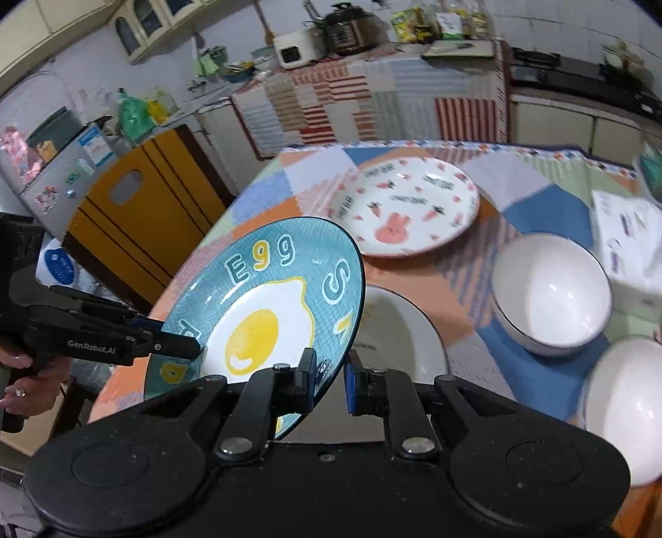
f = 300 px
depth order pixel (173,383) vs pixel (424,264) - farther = Pixel (424,264).
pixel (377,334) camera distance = 11.4 inches.
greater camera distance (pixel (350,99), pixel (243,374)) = Pixel (350,99).
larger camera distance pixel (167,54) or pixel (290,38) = Pixel (167,54).
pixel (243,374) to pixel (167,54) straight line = 107.4 inches.
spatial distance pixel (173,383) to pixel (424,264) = 11.2 inches.
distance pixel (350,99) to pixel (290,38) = 19.8 inches.
